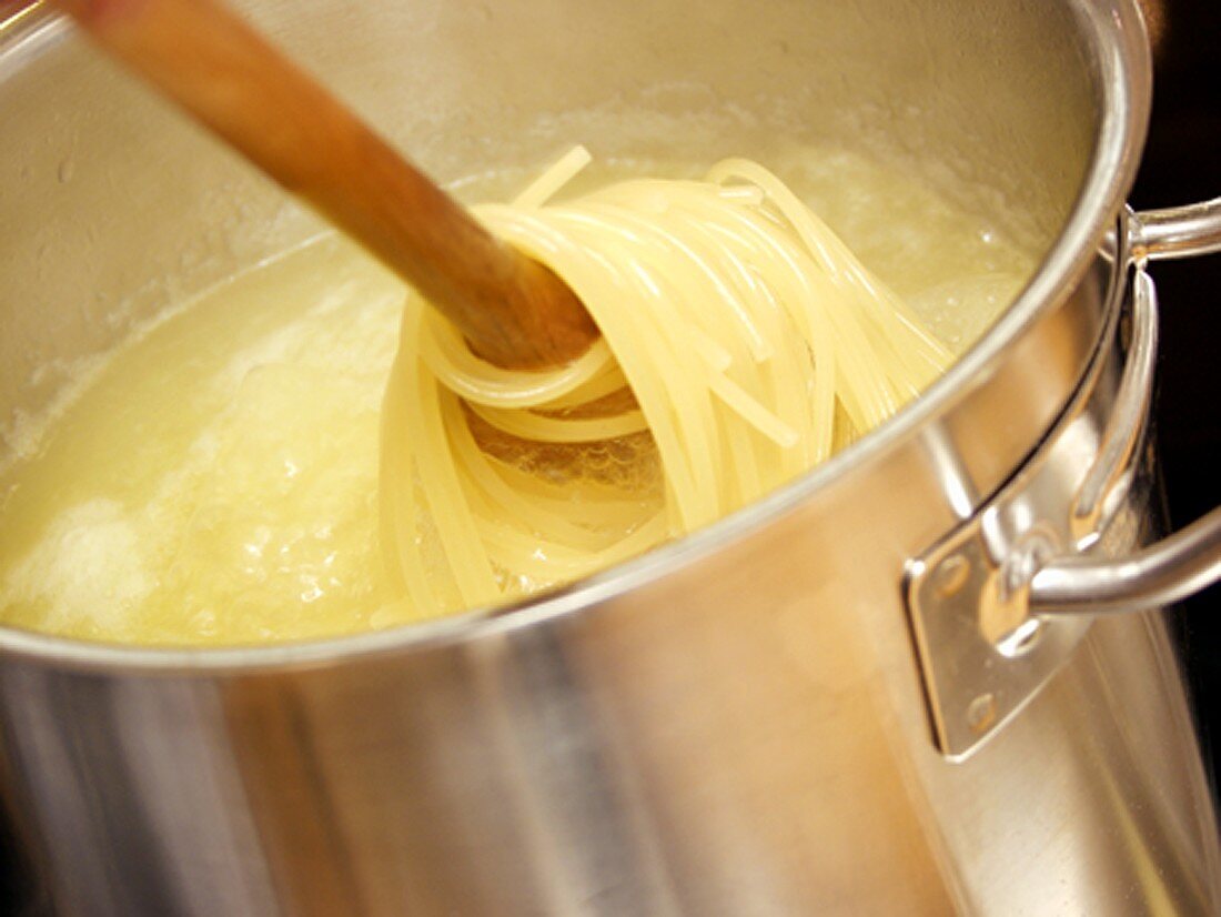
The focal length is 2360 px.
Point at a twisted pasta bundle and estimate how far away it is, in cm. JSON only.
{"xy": [644, 397], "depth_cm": 42.0}
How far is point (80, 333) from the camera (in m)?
0.555
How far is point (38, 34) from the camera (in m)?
0.500
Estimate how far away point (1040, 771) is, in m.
0.380
